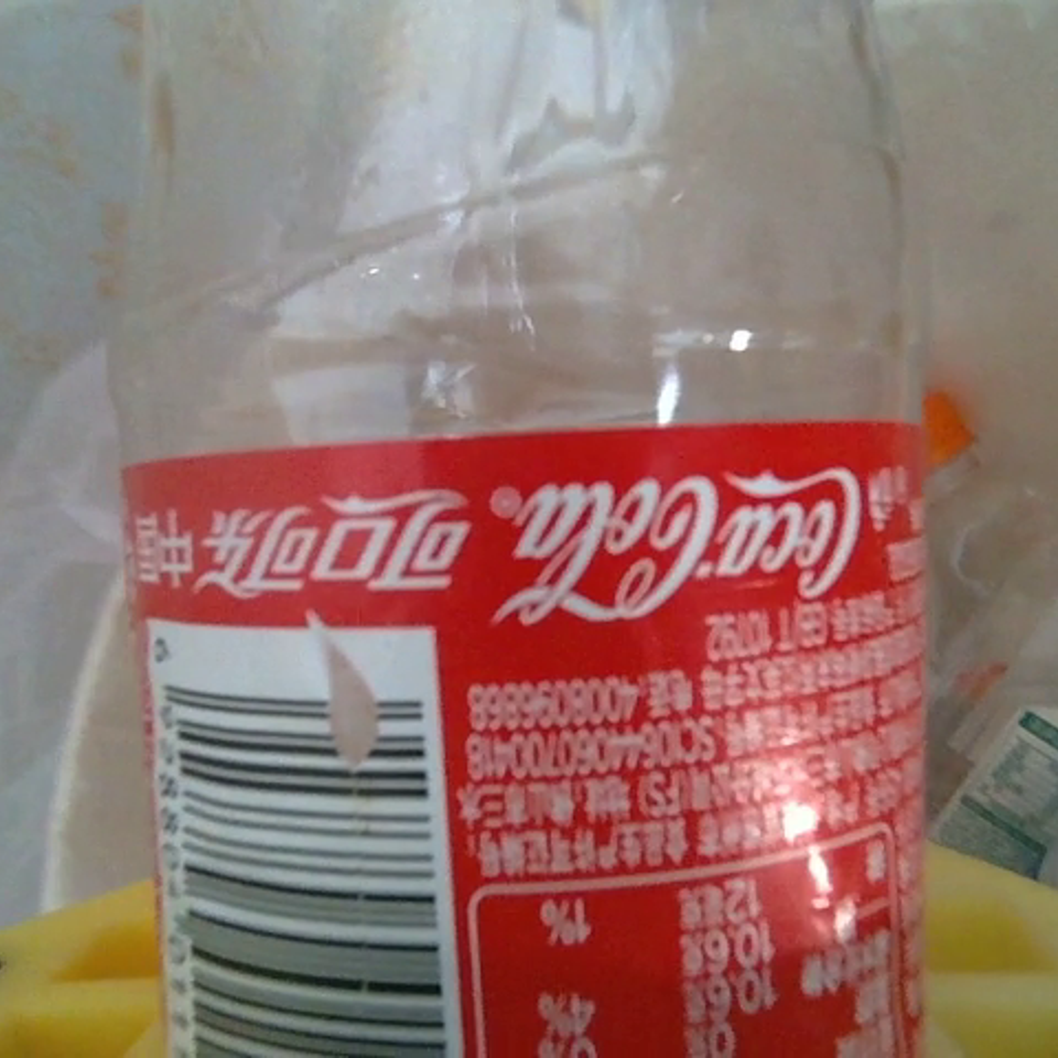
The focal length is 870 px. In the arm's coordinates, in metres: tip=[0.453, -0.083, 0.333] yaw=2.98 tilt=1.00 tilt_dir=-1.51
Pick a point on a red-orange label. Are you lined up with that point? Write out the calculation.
Red-orange label: at (538, 721)
Going straight down, the gripper lands at: (551, 851)
Offset right in the image ≈ 0.016 m
Offset up in the image ≈ 0.000 m
Image right, in the arm's axes = (cos(yaw), sin(yaw)) = (cos(2.98), sin(2.98)) = (-0.987, 0.161)
Image up, in the arm's axes = (-sin(yaw), cos(yaw)) = (-0.161, -0.987)
Move = offset right · image right + offset up · image up = 0.016 · (-0.987, 0.161) + 0.000 · (-0.161, -0.987) = (-0.016, 0.003) m
New position = tip + move = (0.453, -0.083) + (-0.016, 0.003) = (0.437, -0.080) m
Length of the move = √((-0.016)² + 0.003²) = 0.016 m
Lined up (within 0.02 m)? 0.016 < 0.02, so yes
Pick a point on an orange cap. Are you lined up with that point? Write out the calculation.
Orange cap: at (944, 424)
Going straight down, the gripper lands at: (551, 851)
Offset right in the image ≈ 0.071 m
Offset up in the image ≈ 0.130 m
Image right, in the arm's axes = (cos(yaw), sin(yaw)) = (cos(2.98), sin(2.98)) = (-0.987, 0.161)
Image up, in the arm's axes = (-sin(yaw), cos(yaw)) = (-0.161, -0.987)
Move = offset right · image right + offset up · image up = 0.071 · (-0.987, 0.161) + 0.130 · (-0.161, -0.987) = (-0.091, -0.117) m
New position = tip + move = (0.453, -0.083) + (-0.091, -0.117) = (0.362, -0.200) m
Length of the move = √((-0.091)² + (-0.117)²) = 0.148 m
Lined up (within 0.02 m)? 0.148 ≥ 0.02, so no
